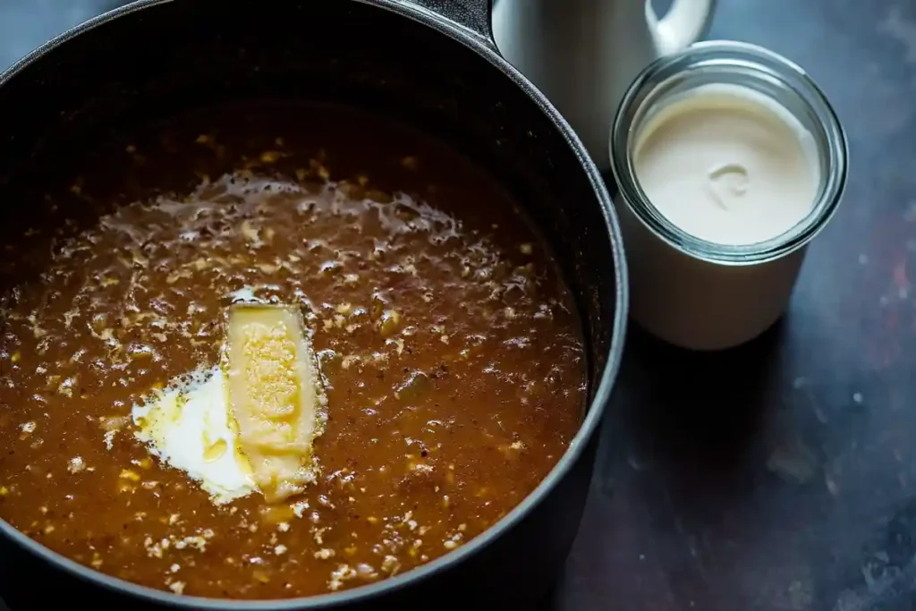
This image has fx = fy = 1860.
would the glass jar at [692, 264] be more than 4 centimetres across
Yes.
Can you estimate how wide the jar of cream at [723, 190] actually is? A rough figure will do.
8 centimetres or so.
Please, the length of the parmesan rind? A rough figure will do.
Probably 7 centimetres.
